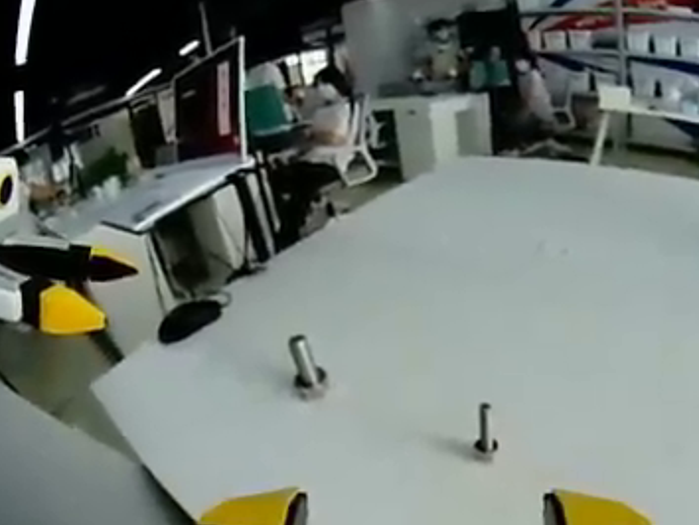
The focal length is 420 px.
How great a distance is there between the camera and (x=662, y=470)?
231mm

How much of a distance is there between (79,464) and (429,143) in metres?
3.75

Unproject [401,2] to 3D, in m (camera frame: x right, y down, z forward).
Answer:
(0.642, -3.961, 5.423)

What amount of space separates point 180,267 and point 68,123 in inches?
138.35

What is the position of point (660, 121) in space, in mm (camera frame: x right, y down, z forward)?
(3599, -1848, 3788)

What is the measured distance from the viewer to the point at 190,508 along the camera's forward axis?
312 millimetres

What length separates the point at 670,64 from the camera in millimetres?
3533

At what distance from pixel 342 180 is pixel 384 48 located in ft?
10.66

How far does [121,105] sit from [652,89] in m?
6.75

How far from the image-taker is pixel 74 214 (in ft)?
9.20

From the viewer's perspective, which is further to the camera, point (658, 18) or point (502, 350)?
point (658, 18)

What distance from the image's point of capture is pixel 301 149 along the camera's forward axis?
303.7cm

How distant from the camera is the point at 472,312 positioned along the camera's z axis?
19.49 inches

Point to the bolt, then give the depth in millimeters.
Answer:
(486, 429), 295 millimeters

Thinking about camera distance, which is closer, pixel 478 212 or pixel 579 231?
pixel 579 231

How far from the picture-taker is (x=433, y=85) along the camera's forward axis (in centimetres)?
463.7

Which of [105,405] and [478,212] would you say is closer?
[105,405]

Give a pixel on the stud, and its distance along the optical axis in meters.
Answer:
(307, 364), 0.410 meters

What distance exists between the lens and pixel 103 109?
468.3 cm
